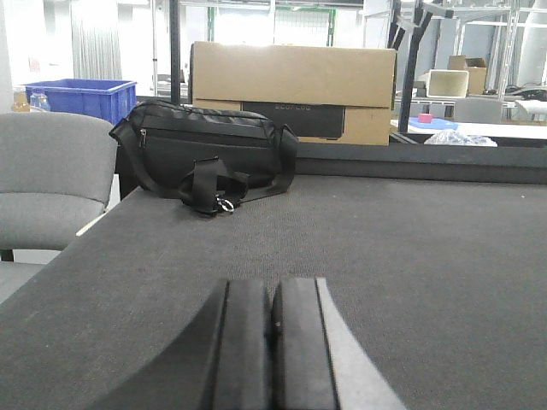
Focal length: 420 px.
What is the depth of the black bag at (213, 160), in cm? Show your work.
Physical span ≈ 32.5 cm
Endpoints: (124, 150), (294, 170)
Apparent span = √((294 − 124)² + (170 − 150)²) = 171 px
Depth = focal length × physical span / apparent span = 420 × 32.5 / 171 = 79.8 cm
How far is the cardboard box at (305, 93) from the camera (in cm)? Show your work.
Physical span ≈ 44.8 cm
Endpoints: (192, 89), (391, 97)
Apparent span = √((391 − 192)² + (97 − 89)²) = 199 px
Depth = focal length × physical span / apparent span = 420 × 44.8 / 199 = 94.6 cm
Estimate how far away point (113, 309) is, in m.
0.416
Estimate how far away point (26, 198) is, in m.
1.211
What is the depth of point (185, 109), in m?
0.822
